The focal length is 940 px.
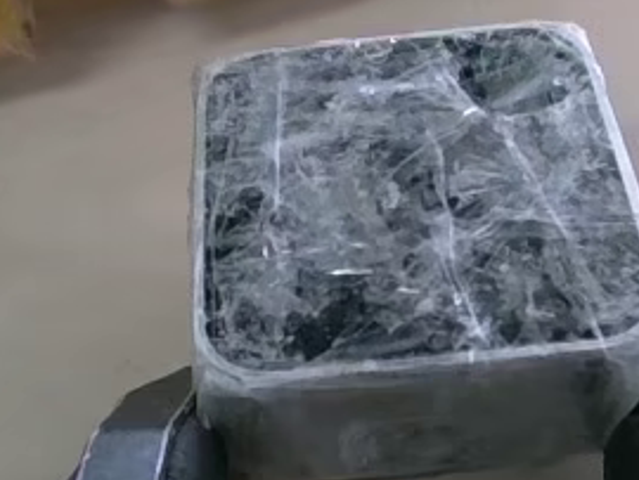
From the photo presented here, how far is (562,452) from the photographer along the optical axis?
8.9 centimetres

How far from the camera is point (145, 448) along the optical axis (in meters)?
0.08

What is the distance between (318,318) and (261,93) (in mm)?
29

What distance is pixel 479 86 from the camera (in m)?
0.10

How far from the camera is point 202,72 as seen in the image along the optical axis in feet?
0.33

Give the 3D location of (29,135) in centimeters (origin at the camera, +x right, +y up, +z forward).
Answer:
(-4.0, 1.4, 13.2)

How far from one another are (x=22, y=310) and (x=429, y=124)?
54mm

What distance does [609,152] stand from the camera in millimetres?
90

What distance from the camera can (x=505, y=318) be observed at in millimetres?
79

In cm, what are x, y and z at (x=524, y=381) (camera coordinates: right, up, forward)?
(1.7, -1.2, 7.8)

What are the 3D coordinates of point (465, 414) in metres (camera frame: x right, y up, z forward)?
(0.013, -0.015, 0.082)

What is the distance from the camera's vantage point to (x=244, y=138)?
95mm

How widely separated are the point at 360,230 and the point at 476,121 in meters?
0.02

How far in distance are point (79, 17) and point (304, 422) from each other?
92 millimetres

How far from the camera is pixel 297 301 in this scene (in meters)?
0.08

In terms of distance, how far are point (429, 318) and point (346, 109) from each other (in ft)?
0.09

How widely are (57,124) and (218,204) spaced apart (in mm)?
53

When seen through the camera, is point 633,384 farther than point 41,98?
No

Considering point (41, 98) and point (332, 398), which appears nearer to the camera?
point (332, 398)

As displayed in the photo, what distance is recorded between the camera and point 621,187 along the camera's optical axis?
3.41 inches
